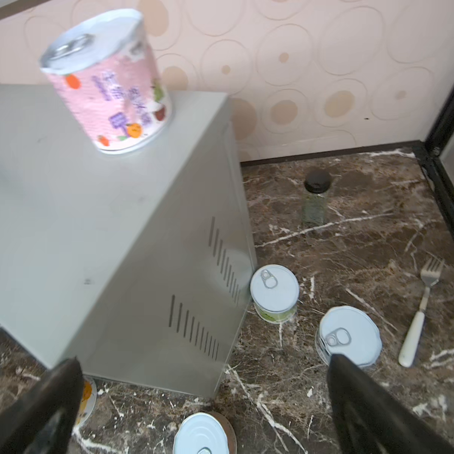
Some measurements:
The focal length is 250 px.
Taking depth into account, what's the distance between the pale grey metal counter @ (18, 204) and the pink-labelled cylindrical tin @ (112, 84)?
Answer: About 117 mm
The pink-labelled cylindrical tin: how wide?
Answer: About 68 mm
depth check: the pale grey metal counter vs the pink-labelled cylindrical tin, which is farther
Answer: The pale grey metal counter
